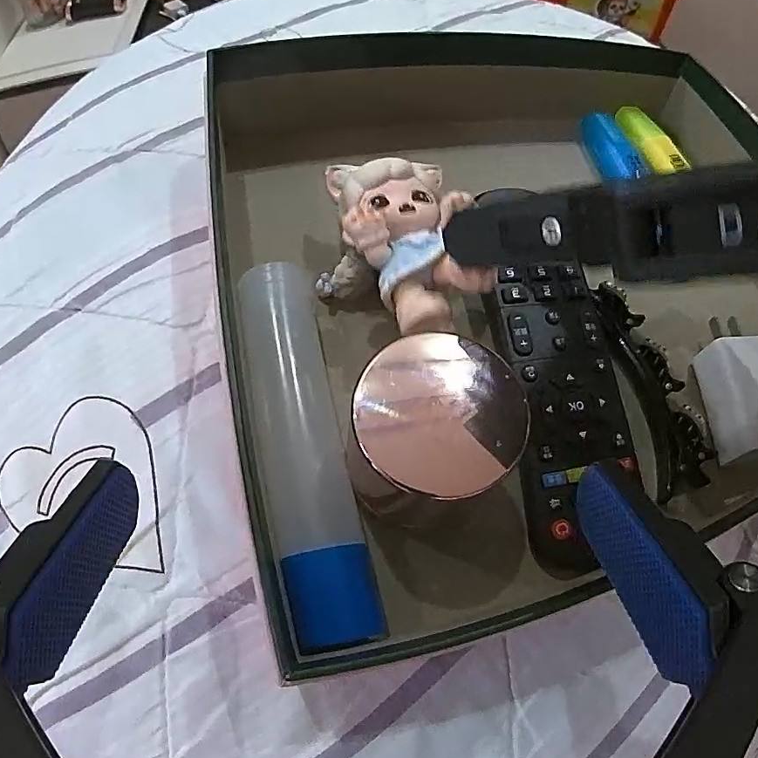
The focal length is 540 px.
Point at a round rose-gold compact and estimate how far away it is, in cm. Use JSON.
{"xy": [440, 413], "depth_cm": 12.9}
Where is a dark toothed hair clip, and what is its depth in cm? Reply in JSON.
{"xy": [658, 391], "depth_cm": 18.0}
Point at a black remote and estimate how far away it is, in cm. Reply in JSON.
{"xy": [558, 382], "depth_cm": 17.5}
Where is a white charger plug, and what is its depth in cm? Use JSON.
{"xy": [746, 404], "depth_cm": 16.5}
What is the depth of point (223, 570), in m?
0.153
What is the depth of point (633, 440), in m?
0.179
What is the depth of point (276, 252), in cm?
21.9
